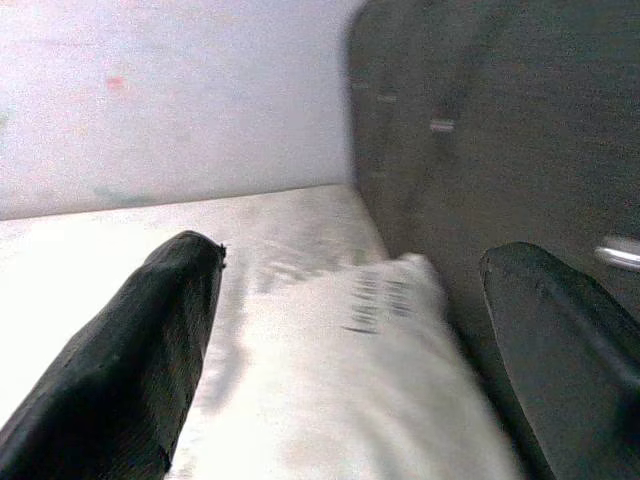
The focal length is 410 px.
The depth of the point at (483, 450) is 34 centimetres.
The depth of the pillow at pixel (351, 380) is 40 centimetres.
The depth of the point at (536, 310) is 8 centimetres.
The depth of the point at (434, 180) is 56 centimetres.
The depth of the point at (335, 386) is 40 centimetres.
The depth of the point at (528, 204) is 34 centimetres.
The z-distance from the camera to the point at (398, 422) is 35 centimetres.
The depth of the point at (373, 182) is 98 centimetres.
